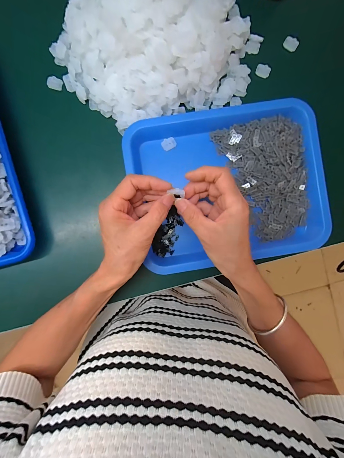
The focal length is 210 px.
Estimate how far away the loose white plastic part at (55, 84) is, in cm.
31.4
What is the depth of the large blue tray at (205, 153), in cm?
31.6
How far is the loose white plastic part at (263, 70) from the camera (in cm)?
32.6
